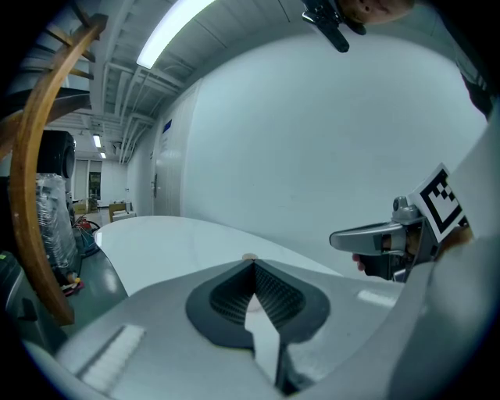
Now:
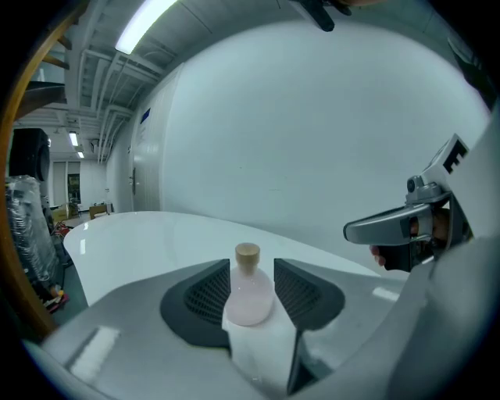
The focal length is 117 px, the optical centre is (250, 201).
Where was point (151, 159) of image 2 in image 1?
[173, 167]
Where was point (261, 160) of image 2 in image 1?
[271, 179]
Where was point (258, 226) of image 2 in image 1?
[266, 237]
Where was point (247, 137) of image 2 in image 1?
[260, 157]
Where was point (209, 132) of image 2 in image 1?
[227, 149]
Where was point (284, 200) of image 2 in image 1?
[290, 216]
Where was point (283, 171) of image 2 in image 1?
[291, 190]
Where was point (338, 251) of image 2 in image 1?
[337, 265]
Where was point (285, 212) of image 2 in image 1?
[290, 227]
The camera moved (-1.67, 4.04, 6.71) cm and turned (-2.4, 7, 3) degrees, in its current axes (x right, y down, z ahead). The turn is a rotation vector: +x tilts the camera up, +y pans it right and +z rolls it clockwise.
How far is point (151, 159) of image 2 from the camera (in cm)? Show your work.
Match in image 1: (173, 167)
Lens distortion: too large to triangulate
Depth by eye ≈ 81.8 cm
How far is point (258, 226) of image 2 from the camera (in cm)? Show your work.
Match in image 1: (266, 237)
Lens distortion: small
Without the rotation = (266, 237) rotated by (2.4, -7, -3) degrees = (253, 231)
Disparity in x = 253 - 258 = -5 px, too small to triangulate
Depth by eye ≈ 48.8 cm
